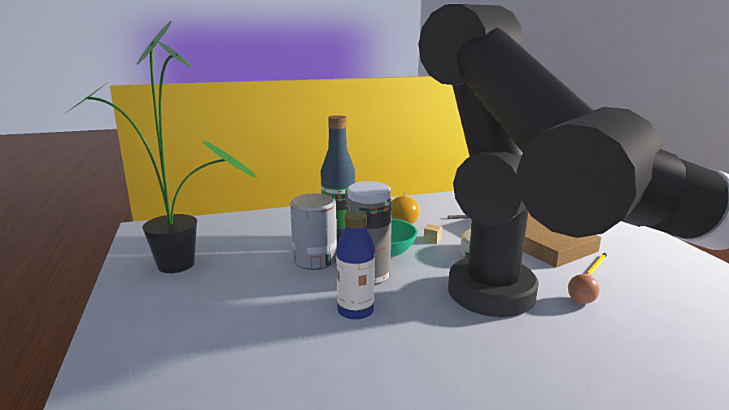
**Question:** Give an estimate of the distance between the can near (313, 231) and the surface at (220, 175). In cm, please. Just the number.
**Answer:** 50.9

**Question:** Which is the more distant of the can near (313, 231) and the bottle near (355, 268)?
**Answer:** can

**Question:** How far away from the viewer does the surface at (423, 197) sit, in cm? Just the number.
**Answer:** 114.9

**Question:** Which object lies further away from the lens, the cube near (432, 233) or the ball near (583, 289)?
**Answer:** cube

